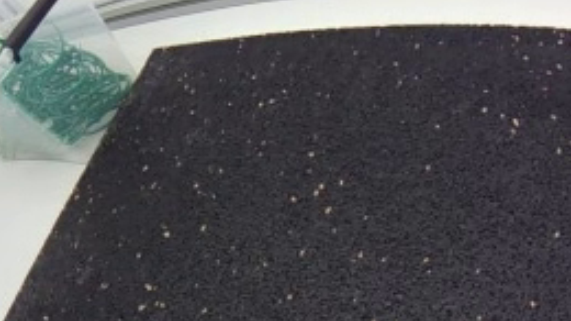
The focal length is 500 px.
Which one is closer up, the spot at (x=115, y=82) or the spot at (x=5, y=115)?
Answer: spot at (x=5, y=115)
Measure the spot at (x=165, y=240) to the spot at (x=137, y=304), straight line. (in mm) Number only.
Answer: 61
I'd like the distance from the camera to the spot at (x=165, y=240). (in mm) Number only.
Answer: 415
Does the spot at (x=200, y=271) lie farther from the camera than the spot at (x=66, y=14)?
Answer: nope
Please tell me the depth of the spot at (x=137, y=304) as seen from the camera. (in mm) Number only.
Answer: 385
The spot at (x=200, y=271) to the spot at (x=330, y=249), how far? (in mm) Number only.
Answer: 106
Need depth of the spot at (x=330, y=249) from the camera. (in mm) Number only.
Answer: 355
